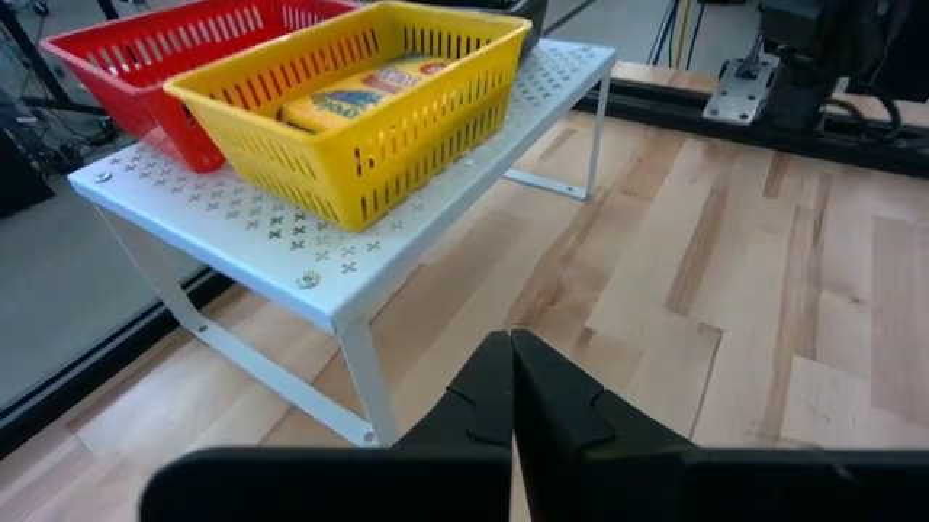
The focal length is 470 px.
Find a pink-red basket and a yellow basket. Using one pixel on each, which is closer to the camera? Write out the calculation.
Pink-red basket: pixel (127, 52), depth ~ 28.4 cm
Yellow basket: pixel (350, 168), depth ~ 19.1 cm
Depths: 19.1 < 28.4
Answer: yellow basket
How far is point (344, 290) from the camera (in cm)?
19.0
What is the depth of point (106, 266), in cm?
174.0
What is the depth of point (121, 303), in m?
1.59
